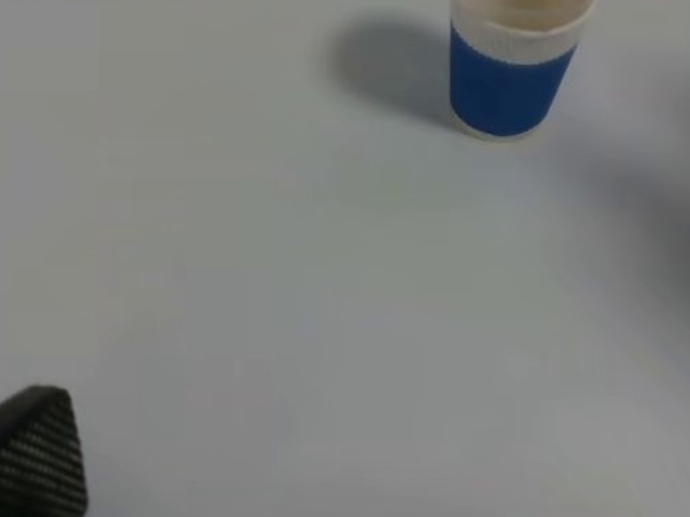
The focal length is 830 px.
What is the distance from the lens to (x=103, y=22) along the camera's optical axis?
1.540ft

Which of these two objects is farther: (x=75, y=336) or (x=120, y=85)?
(x=120, y=85)

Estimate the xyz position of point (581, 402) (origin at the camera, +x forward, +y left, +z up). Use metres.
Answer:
(0.339, -0.096, -0.059)

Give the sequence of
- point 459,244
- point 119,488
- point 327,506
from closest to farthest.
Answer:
point 119,488 → point 327,506 → point 459,244

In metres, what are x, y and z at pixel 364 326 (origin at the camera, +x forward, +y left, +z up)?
(0.360, -0.008, -0.029)

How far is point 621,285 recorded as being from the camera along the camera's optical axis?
37.4cm

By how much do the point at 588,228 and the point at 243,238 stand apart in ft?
0.53

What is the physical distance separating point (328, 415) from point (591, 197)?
171mm

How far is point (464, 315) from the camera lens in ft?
1.19

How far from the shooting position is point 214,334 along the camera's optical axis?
14.01 inches

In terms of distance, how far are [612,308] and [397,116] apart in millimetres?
147

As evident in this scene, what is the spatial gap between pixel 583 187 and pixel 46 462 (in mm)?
346

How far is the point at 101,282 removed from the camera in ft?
1.22

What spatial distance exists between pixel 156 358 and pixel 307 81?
175 millimetres

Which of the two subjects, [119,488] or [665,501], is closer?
[119,488]

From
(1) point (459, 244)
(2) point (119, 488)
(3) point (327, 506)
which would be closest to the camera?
(2) point (119, 488)

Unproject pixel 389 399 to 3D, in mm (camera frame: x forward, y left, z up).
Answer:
(339, -18, -57)

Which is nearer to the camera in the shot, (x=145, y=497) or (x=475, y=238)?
(x=145, y=497)

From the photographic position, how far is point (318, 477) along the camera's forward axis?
31.9 cm

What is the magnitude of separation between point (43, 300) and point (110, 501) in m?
0.28

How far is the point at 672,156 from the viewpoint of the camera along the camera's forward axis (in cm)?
41.7

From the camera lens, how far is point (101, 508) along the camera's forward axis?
0.10 m

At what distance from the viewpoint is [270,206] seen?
397 mm
